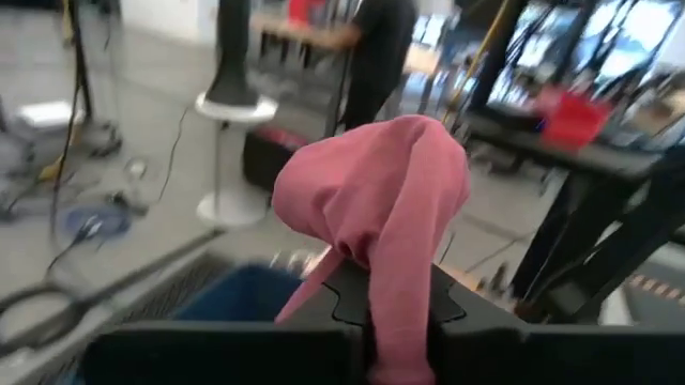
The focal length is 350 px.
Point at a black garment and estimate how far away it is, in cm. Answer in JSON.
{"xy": [386, 17], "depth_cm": 208.3}
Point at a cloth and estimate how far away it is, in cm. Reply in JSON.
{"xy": [371, 190], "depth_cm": 8.9}
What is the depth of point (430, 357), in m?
0.063
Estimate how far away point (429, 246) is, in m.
0.071
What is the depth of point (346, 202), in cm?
9.5
